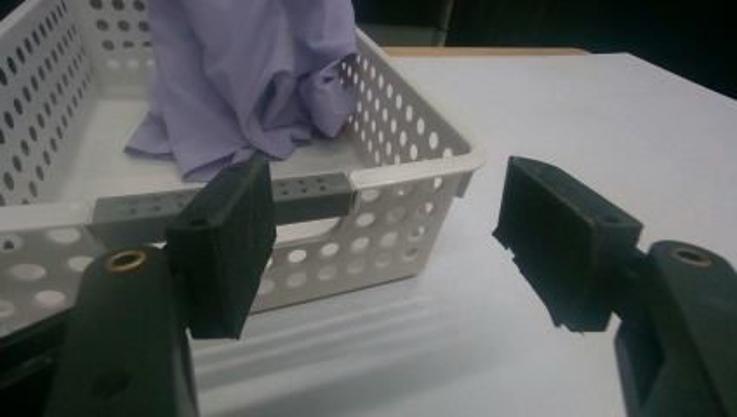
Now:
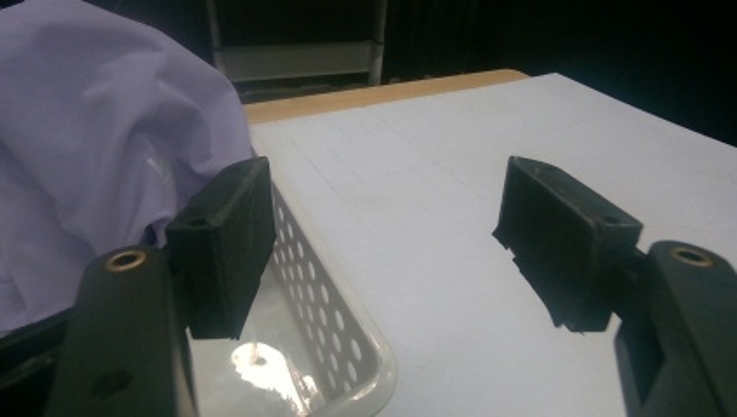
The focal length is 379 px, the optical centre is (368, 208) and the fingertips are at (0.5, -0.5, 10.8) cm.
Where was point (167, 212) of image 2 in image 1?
[288, 66]
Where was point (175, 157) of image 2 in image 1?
[295, 36]
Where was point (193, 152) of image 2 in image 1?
[310, 31]
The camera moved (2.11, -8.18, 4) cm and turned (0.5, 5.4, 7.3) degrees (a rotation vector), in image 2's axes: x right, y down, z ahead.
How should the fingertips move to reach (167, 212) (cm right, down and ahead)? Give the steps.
In image 1: (288, 66)
Lens distortion: small
With the camera's turn undone = (288, 66) rotated by (-0.5, -5.4, -7.3) degrees = (232, 80)
Parallax in y = 80 - 212 = -132 px
Pixels from centre = 80 - 208 = -128 px
Depth = (focal length · move down - pixels from centre · move ahead) / parallax = (379 · (-8.18) - (-128) · 4) / (-132) = (-3100.22 - (-512)) / (-132) = -2588.22 / (-132) = 19.6 cm
Right of the camera = (x - centre x) · depth / focal length = (167 - 368) · 19.6 / 379 = -10.4 cm
Down from the camera = (y - centre y) · depth / focal length = (212 - 208) · 19.6 / 379 = 0.2 cm
From the fingertips = (right, down, depth) - fingertips = (-10.4, 0.2, 19.6) - (0.5, -0.5, 10.8) = (-10.9, 0.7, 8.8) cm
Between the fingers? no
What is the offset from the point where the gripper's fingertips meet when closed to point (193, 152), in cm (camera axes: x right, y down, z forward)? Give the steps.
In image 1: (310, 31)
Lens distortion: small
With the camera's turn undone = (310, 31) rotated by (-0.5, -5.4, -7.3) degrees = (251, 42)
Parallax in y = 42 - 152 = -110 px
Pixels from centre = 42 - 208 = -166 px
Depth = (focal length · move down - pixels from centre · move ahead) / parallax = (379 · (-8.18) - (-166) · 4) / (-110) = (-3100.22 - (-664)) / (-110) = -2436.22 / (-110) = 22.1 cm
Right of the camera = (x - centre x) · depth / focal length = (193 - 368) · 22.1 / 379 = -10.2 cm
Down from the camera = (y - centre y) · depth / focal length = (152 - 208) · 22.1 / 379 = -3.3 cm
From the fingertips = (right, down, depth) - fingertips = (-10.2, -3.3, 22.1) - (0.5, -0.5, 10.8) = (-10.7, -2.8, 11.3) cm
Between the fingers? no
